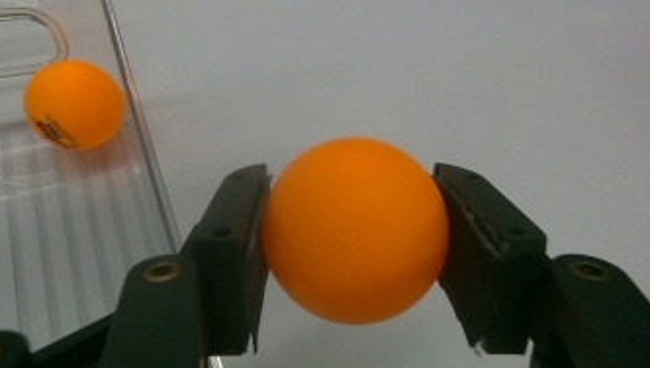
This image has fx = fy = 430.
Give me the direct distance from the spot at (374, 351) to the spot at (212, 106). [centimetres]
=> 15.1 centimetres
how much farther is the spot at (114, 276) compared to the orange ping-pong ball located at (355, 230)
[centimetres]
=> 10.6 centimetres
